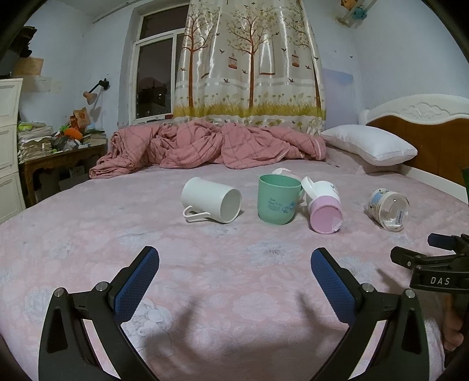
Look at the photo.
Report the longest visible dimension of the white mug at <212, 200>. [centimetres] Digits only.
13.2
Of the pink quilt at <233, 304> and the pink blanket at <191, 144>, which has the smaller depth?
pink quilt
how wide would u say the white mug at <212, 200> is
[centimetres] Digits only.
7.5
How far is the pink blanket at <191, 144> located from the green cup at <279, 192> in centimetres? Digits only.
78.5
